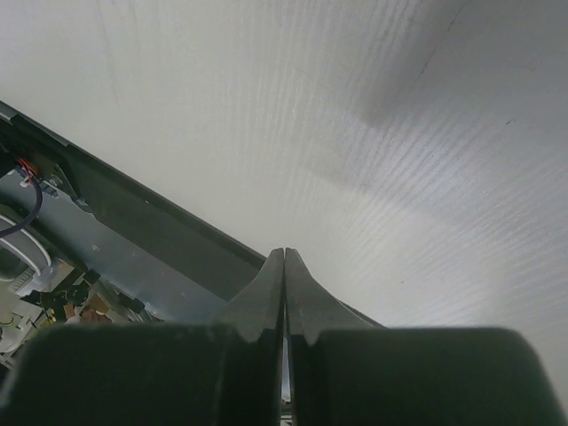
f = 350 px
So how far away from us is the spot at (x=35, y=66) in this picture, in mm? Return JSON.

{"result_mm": 245}

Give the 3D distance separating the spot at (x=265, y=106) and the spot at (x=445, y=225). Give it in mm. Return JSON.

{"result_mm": 102}

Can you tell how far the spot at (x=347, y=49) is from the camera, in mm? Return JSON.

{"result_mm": 124}

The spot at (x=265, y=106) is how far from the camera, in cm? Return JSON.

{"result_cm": 16.3}

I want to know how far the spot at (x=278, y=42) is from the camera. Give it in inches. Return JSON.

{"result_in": 5.3}

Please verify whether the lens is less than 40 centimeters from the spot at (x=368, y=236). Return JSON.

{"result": true}

